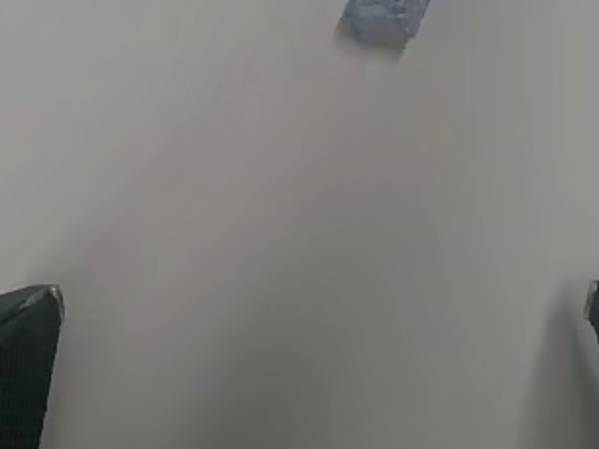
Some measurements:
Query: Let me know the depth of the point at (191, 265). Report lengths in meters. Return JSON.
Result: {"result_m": 0.117}
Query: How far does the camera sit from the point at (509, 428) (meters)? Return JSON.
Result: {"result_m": 0.108}
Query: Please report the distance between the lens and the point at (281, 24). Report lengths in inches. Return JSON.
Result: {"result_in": 5.5}
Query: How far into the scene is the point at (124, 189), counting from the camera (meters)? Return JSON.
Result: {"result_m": 0.122}
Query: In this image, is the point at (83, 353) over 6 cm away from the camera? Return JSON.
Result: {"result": true}
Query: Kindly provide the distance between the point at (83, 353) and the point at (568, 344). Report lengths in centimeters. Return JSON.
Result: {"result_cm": 7.0}
